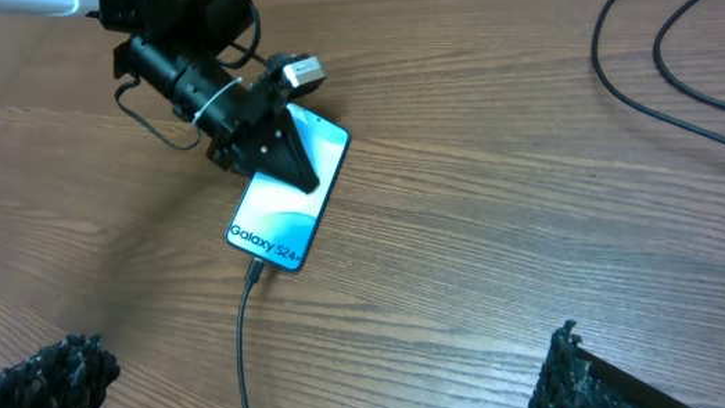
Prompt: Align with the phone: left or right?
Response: left

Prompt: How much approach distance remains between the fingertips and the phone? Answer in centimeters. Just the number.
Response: 30.8

